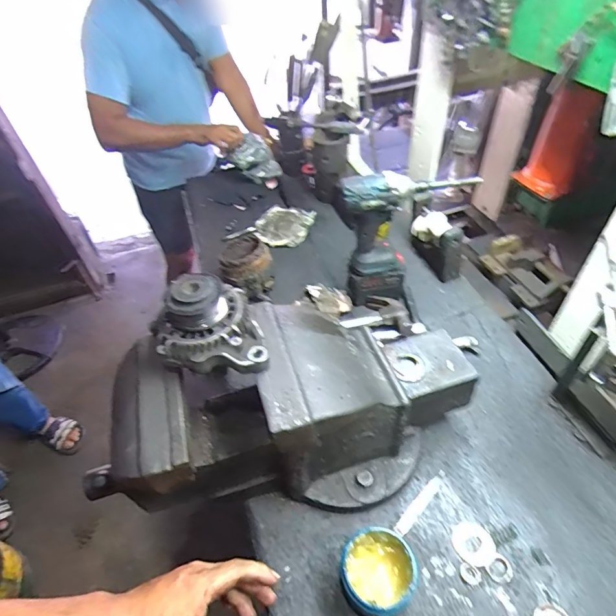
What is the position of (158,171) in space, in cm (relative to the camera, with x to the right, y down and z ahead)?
(-50.3, -45.9, 139.7)

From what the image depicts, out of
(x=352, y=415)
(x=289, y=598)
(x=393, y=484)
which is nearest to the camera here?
(x=352, y=415)

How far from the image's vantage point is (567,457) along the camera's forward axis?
66.8 centimetres

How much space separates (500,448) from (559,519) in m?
0.122

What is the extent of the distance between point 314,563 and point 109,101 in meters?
1.204

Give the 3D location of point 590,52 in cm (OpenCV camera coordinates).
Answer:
(45.3, -41.0, 66.4)

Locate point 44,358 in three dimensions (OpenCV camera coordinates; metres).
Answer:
(-1.202, 0.232, 1.894)

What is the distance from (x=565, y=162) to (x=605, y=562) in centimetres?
79.4

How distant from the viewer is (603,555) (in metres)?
0.573

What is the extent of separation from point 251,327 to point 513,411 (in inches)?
20.63

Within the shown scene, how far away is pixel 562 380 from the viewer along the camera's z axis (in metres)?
0.693

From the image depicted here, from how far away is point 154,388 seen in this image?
19.14 inches

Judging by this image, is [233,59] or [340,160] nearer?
[340,160]

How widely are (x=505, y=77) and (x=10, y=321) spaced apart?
2.287 m

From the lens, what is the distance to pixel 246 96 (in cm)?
149.1

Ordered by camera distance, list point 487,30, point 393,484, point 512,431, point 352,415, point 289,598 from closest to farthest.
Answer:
1. point 352,415
2. point 289,598
3. point 393,484
4. point 512,431
5. point 487,30

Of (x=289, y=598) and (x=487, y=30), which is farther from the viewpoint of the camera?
(x=487, y=30)

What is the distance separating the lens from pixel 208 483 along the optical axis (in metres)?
0.577

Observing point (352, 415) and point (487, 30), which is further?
point (487, 30)

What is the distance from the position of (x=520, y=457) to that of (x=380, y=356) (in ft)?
1.029

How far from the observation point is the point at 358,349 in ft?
1.940

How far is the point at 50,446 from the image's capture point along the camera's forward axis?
160.3 centimetres

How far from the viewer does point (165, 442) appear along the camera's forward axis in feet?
1.440
